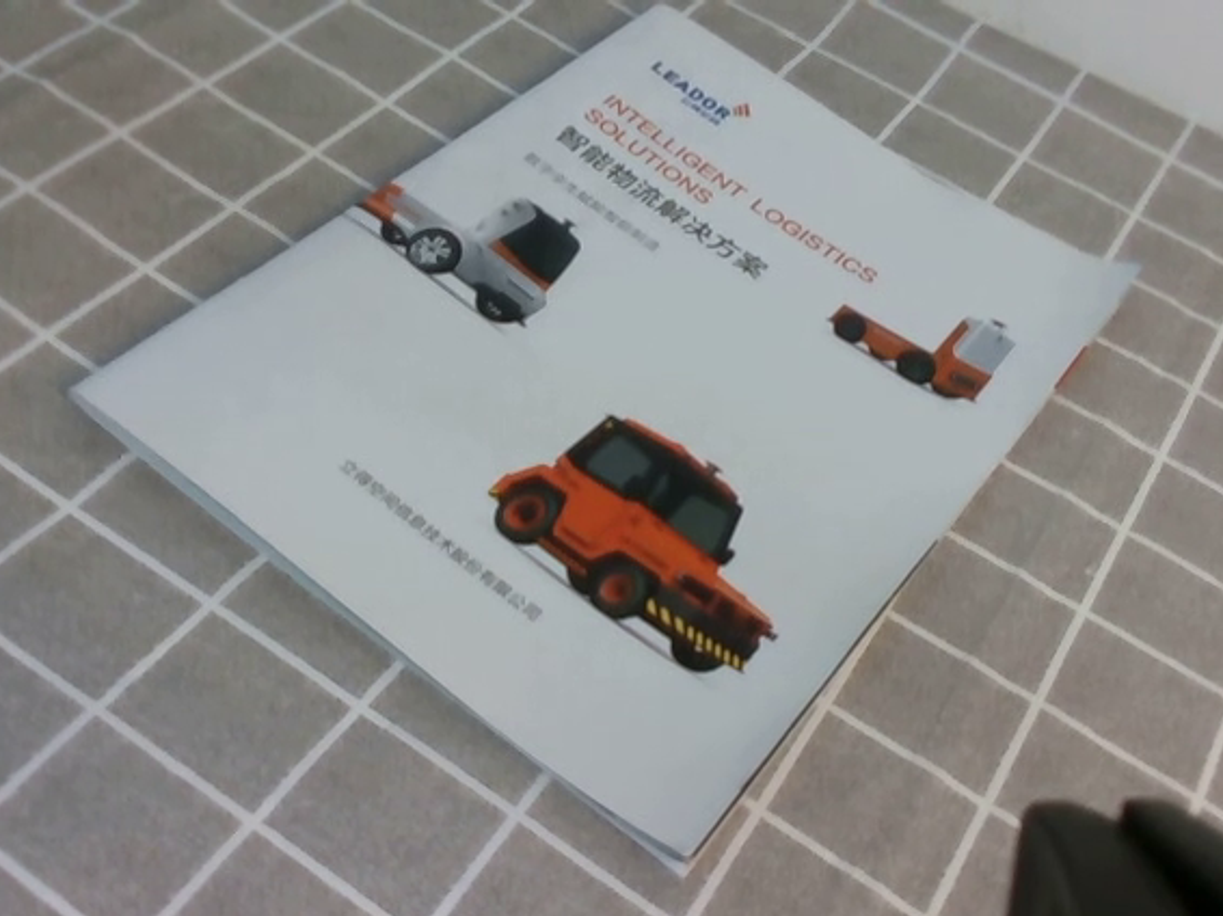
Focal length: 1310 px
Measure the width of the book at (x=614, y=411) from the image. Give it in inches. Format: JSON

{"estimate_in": 8.5}

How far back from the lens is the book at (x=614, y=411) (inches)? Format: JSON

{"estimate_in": 16.1}

